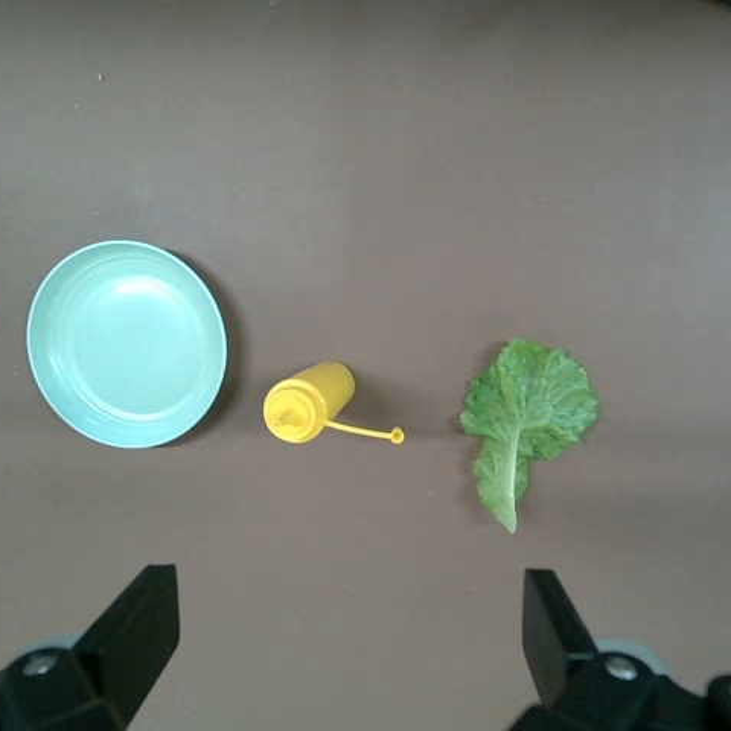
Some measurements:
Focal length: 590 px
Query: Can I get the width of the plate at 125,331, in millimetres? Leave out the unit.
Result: 196
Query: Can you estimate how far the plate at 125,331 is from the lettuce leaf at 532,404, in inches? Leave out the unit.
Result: 15.6
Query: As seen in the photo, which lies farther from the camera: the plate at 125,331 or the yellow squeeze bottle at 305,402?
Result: plate
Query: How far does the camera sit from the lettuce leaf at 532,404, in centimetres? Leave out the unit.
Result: 54.0
